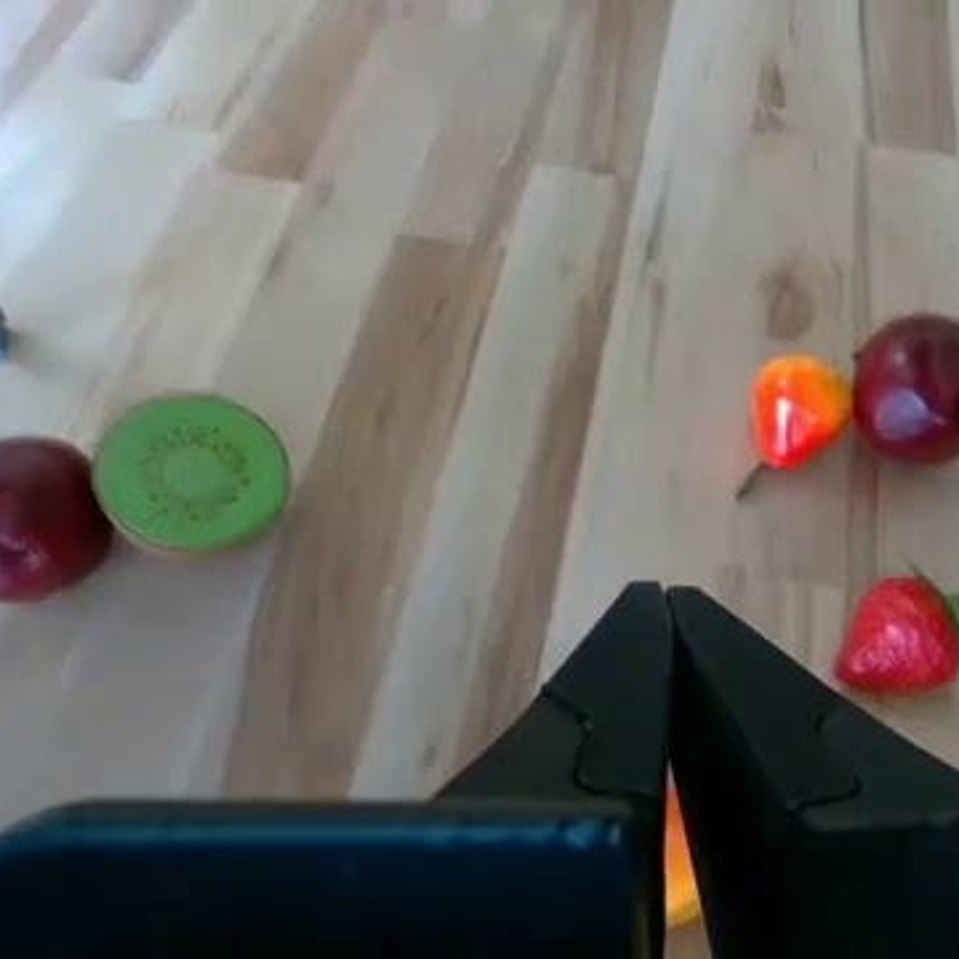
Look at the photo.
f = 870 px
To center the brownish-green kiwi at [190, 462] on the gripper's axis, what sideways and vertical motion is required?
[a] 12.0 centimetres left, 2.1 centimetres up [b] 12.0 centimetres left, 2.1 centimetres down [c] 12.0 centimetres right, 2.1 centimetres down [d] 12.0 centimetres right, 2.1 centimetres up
b
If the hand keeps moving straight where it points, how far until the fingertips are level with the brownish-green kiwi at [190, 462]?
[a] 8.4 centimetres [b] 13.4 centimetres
b
